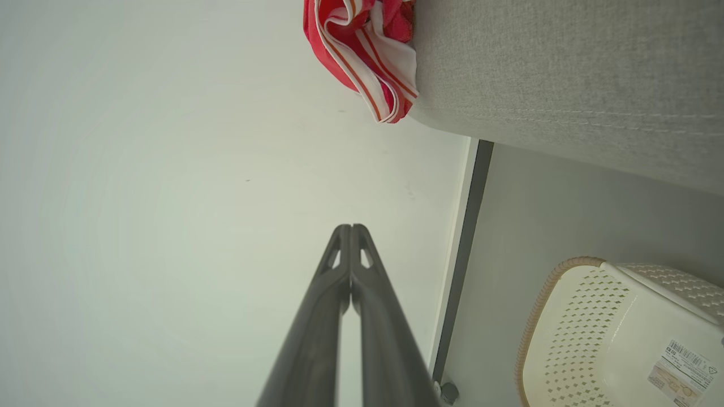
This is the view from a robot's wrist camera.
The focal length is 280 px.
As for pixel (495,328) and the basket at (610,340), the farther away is pixel (495,328).
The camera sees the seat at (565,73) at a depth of 141 mm.
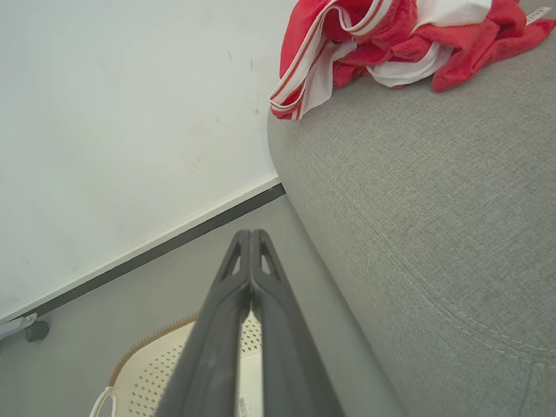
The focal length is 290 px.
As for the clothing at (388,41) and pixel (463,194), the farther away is the clothing at (388,41).
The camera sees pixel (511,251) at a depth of 169 mm.
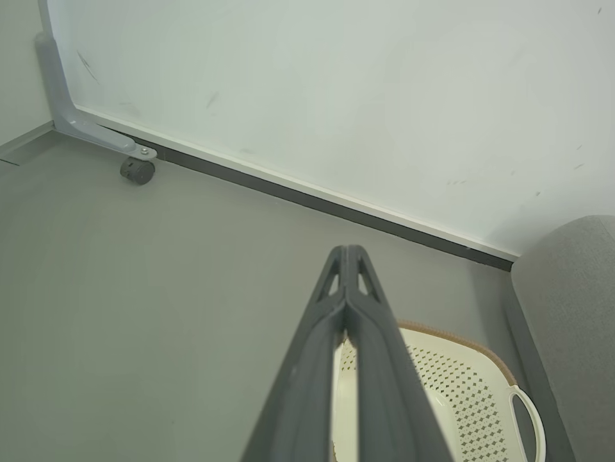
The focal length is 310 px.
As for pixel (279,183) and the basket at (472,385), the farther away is pixel (279,183).
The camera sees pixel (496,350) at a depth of 641 mm.
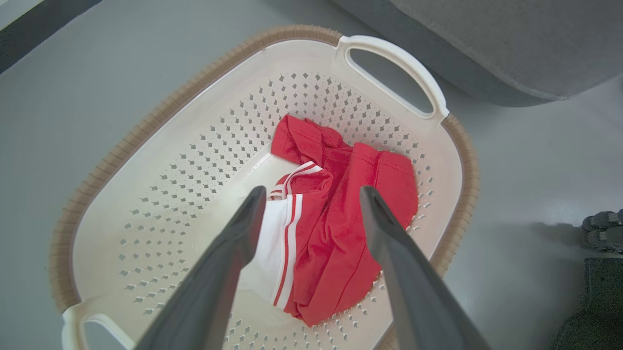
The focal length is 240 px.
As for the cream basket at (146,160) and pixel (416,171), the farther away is pixel (416,171).
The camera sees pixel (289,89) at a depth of 271 mm.
